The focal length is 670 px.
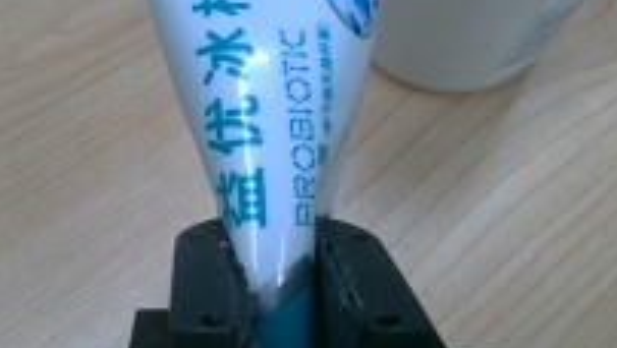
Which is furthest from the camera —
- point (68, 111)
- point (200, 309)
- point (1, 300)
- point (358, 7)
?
point (68, 111)

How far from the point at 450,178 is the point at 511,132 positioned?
2.6 centimetres

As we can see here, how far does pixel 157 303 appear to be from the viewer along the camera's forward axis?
19.4cm

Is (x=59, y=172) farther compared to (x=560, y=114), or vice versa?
(x=560, y=114)

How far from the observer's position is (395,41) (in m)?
0.21

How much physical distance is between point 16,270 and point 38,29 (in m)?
0.09

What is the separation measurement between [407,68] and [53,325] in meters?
0.13

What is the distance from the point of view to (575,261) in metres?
0.21

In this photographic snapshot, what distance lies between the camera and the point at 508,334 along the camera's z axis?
201 mm

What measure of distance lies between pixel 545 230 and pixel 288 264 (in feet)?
0.47

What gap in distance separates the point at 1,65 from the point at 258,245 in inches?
6.66

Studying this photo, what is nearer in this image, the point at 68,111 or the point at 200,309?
the point at 200,309

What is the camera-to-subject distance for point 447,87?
220 mm

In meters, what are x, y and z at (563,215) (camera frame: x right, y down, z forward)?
(0.077, 0.013, 0.217)

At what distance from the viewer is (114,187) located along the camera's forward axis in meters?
0.21

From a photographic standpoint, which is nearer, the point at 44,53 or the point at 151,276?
the point at 151,276

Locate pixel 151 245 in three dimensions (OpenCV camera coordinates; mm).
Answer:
(-49, 22, 201)

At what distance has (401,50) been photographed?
8.24 inches

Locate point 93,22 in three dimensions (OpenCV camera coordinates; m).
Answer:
(-0.076, -0.053, 0.228)

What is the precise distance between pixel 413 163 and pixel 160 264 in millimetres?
86

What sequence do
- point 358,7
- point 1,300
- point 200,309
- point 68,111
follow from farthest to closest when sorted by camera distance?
point 68,111 > point 1,300 > point 358,7 > point 200,309

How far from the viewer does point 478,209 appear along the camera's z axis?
0.21 m

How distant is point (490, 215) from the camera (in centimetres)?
21.4
